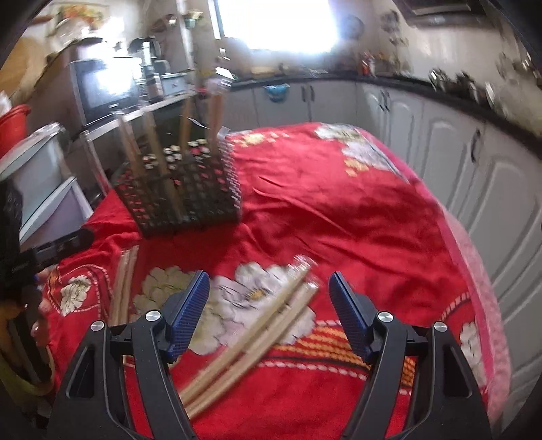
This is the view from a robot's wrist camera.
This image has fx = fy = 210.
Looking at the surface at [355, 307] and the cloth at [338, 210], what sits nearer the lens is the surface at [355, 307].
In this image, the depth of the surface at [187, 198] is roughly 10.3 inches.
Seen from the camera, the surface at [342, 183] lies at a depth of 11.9 inches.
